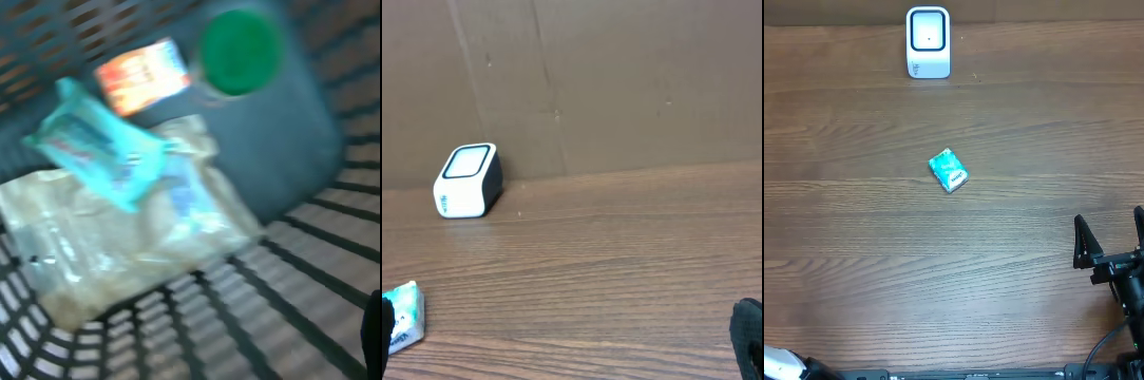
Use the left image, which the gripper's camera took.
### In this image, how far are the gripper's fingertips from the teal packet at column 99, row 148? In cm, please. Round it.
I estimate 25 centimeters.

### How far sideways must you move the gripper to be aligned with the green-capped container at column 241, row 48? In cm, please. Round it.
Close to 7 centimeters to the right.

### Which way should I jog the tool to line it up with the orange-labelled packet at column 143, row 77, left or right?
Going by the photo, left.

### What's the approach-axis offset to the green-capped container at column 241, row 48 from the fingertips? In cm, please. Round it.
That'd be 24 centimeters.

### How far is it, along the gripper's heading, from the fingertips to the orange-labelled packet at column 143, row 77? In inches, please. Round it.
The orange-labelled packet at column 143, row 77 is 11 inches ahead.

